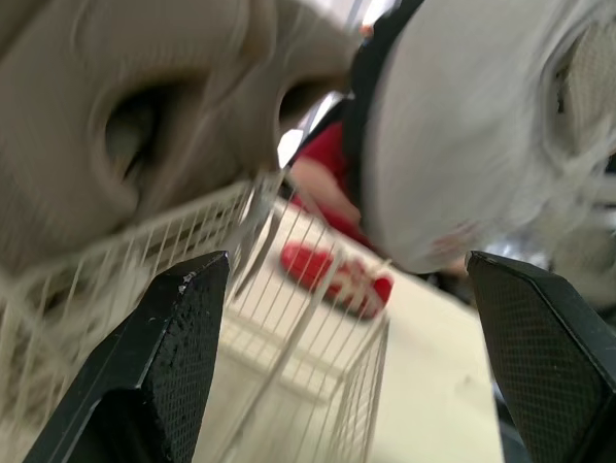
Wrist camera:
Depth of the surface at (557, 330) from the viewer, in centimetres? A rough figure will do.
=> 7
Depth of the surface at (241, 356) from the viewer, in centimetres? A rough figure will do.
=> 37
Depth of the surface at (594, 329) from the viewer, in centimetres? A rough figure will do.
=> 6
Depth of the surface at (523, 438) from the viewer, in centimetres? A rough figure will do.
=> 7
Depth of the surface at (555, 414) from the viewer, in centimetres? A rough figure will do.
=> 7
